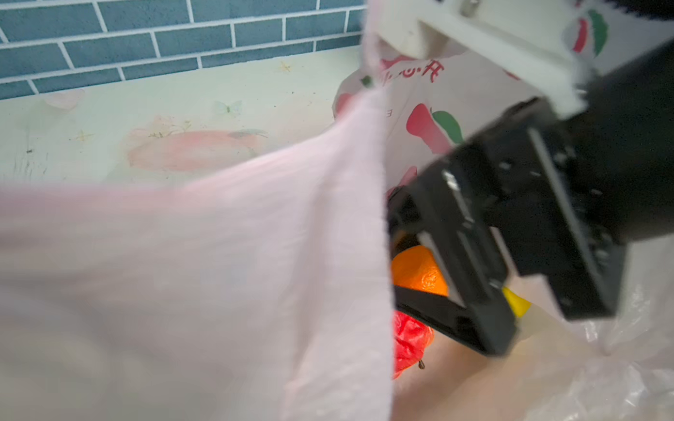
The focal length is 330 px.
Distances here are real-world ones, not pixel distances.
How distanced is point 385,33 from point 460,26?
0.02 metres

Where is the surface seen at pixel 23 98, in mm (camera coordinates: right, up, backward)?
(-458, 152, -464)

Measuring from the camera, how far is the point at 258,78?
555 millimetres

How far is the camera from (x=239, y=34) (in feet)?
1.95

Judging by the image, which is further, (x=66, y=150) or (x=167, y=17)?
(x=167, y=17)

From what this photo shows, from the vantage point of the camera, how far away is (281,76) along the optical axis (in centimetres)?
57.0

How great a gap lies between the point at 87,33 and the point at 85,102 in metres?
0.10

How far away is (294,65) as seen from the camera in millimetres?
605

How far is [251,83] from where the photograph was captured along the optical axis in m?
0.54

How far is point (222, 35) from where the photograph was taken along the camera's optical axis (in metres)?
0.58

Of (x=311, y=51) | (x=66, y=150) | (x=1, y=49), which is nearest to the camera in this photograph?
(x=66, y=150)

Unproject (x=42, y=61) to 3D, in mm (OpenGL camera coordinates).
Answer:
(-439, 205, -483)

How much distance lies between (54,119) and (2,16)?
0.14 metres

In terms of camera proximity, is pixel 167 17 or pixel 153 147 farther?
pixel 167 17

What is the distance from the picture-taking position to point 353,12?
2.203 feet

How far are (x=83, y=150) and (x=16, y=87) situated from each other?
0.20 m

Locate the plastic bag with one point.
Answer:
(111, 320)

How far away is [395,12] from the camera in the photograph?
115 millimetres
